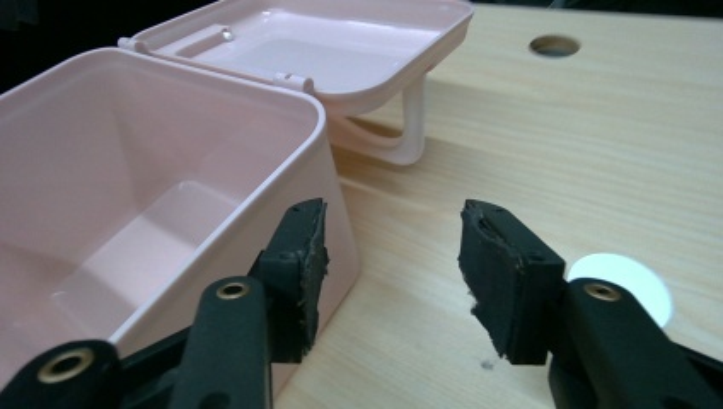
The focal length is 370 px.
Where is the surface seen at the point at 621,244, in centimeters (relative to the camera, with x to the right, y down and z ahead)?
(16.6, 2.6, 23.4)

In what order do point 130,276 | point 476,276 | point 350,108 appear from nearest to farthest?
point 476,276
point 350,108
point 130,276

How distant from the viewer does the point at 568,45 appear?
394 mm

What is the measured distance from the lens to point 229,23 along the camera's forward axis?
319mm

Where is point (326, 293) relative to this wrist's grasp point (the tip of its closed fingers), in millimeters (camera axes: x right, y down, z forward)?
(-29, 45, 101)

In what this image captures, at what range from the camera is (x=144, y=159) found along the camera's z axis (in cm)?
30.2

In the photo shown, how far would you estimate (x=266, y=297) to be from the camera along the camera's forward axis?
0.240ft

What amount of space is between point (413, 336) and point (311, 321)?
15.5 centimetres

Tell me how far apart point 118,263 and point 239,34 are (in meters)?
0.211

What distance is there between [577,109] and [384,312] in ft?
0.810

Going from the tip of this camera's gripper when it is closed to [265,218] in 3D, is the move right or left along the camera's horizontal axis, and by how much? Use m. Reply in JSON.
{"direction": "left", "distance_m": 0.045}

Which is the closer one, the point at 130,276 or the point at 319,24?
the point at 130,276

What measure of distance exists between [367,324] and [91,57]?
25.4 centimetres

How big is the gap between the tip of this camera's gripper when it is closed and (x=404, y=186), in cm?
18.6

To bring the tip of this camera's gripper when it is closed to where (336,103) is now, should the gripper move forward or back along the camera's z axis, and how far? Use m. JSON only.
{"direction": "forward", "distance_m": 0.068}

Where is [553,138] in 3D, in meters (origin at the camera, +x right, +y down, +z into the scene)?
(0.158, -0.053, 0.303)

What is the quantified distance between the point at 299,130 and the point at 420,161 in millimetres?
149

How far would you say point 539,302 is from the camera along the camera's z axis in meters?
0.072

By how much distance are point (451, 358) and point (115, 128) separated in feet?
0.932

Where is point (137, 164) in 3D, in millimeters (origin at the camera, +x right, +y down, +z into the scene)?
(-181, -32, 299)

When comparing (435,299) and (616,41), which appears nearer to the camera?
(435,299)

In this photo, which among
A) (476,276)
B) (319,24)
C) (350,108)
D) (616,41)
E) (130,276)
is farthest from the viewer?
(616,41)

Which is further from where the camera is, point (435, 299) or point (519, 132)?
point (519, 132)

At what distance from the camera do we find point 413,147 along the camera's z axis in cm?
26.7

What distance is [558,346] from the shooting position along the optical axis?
70mm

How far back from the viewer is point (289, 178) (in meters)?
0.142

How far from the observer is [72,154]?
0.260 meters
